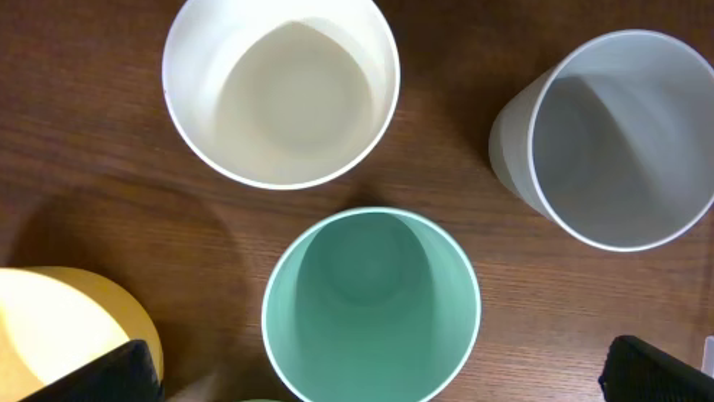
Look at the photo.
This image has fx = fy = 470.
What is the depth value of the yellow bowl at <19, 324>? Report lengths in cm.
23.8 centimetres
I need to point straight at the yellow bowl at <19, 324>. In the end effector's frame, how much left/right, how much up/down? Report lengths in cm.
18.7 centimetres to the left, 9.1 centimetres down
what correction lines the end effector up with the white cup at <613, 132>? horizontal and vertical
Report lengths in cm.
11.2 centimetres to the right, 0.1 centimetres up
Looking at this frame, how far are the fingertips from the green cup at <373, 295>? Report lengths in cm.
15.4 centimetres
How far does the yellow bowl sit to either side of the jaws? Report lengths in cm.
18.7 centimetres to the left
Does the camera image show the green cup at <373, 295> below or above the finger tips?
above
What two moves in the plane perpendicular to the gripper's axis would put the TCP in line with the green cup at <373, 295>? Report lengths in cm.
0.6 centimetres to the left, 8.3 centimetres down
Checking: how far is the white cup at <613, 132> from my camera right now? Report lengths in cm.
22.8 centimetres
